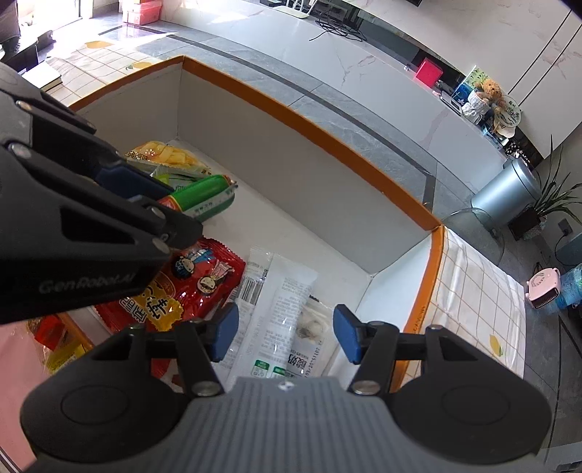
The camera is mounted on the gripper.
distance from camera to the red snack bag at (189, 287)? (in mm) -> 201
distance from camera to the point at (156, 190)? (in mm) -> 134
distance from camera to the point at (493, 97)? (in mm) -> 1014
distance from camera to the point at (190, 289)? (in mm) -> 200
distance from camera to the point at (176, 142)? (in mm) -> 297
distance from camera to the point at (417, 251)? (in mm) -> 216
